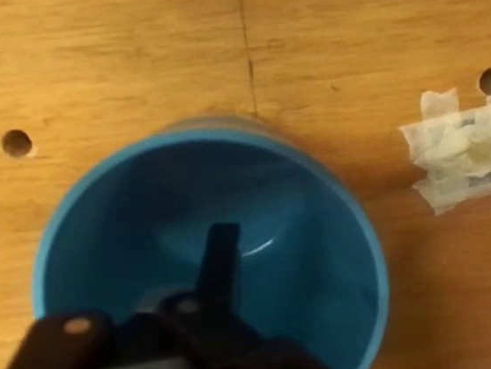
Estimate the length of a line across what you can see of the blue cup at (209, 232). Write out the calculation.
Real size ≈ 7.0 cm
Opposite edges: (62, 201), (386, 270)
Apparent size = √((386 − 62)² + (270 − 201)²) = 331 px
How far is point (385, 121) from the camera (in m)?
0.218
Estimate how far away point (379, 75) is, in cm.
21.4
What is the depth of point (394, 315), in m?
0.238
